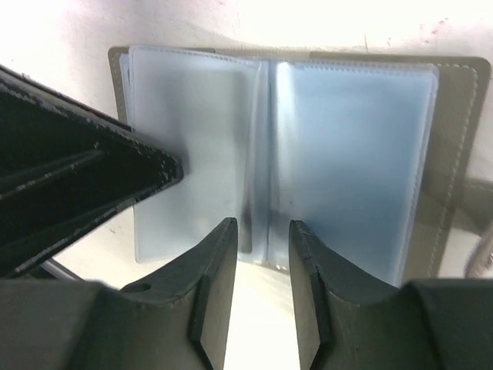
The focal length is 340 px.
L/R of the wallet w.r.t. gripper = right
